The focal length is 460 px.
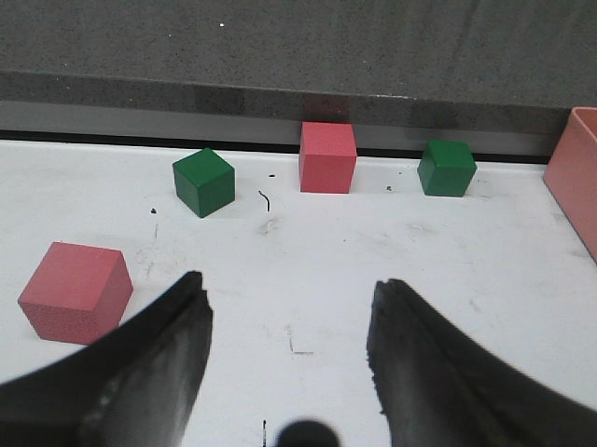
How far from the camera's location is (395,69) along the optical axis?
0.582 meters

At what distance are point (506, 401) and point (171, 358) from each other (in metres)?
0.059

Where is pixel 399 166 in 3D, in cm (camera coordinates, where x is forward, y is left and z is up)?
(59.6, -13.1, 4.8)

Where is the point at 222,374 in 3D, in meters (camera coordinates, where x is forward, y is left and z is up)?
(0.382, 0.064, -0.143)

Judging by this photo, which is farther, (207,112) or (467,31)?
(467,31)

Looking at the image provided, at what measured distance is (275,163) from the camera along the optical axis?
1.900 feet

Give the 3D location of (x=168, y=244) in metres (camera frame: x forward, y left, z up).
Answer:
(0.473, 0.135, -0.043)

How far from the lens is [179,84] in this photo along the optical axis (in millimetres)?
519

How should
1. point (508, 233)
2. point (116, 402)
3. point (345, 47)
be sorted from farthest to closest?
point (345, 47) → point (508, 233) → point (116, 402)

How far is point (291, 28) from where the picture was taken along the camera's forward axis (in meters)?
0.637

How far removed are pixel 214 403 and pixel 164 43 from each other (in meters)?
0.428

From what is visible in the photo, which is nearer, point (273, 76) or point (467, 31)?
point (273, 76)

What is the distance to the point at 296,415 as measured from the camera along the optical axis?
36.4 cm

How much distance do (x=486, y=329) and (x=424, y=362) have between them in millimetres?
392

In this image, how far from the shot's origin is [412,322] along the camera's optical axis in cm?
9.6

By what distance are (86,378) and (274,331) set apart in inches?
14.04

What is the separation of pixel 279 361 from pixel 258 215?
0.173 meters

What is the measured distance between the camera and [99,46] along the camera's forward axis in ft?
1.823

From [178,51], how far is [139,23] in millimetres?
89

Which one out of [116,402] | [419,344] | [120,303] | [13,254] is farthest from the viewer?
[13,254]

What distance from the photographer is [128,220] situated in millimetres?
492

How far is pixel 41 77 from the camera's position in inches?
20.03

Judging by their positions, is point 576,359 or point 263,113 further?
point 263,113
